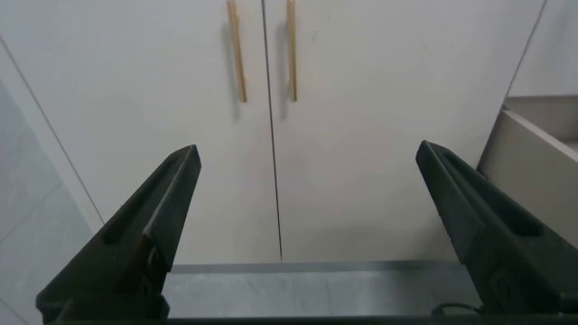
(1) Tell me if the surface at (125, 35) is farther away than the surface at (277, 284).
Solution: No.
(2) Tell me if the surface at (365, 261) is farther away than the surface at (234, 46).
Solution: Yes.
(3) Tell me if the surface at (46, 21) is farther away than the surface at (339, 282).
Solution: No.
